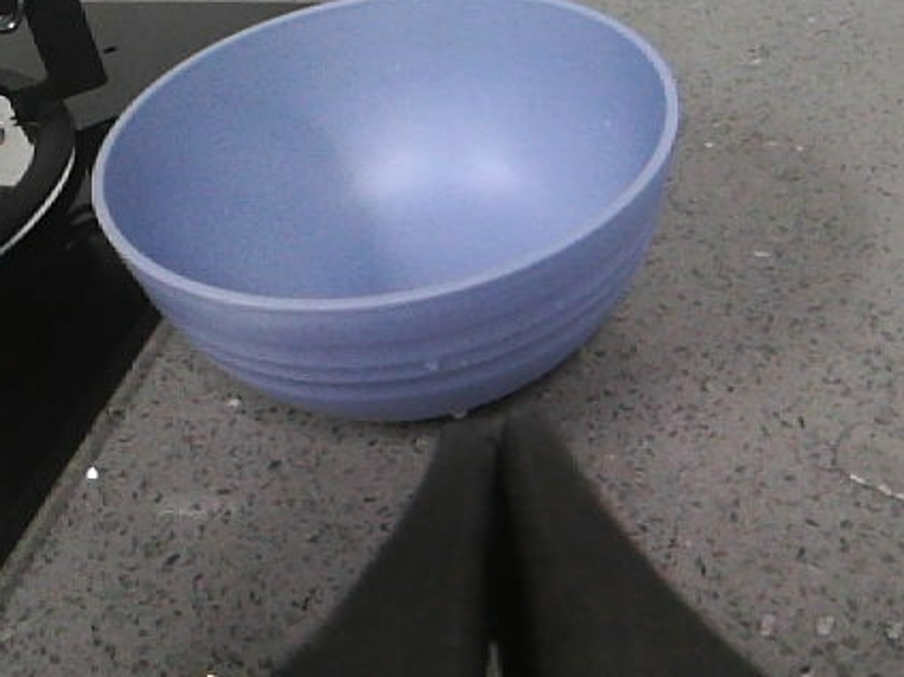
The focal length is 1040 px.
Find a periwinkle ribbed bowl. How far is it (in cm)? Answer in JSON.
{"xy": [385, 199], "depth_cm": 33.8}
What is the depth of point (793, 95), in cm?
39.8
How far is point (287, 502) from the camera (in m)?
0.27
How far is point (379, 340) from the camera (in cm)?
21.9
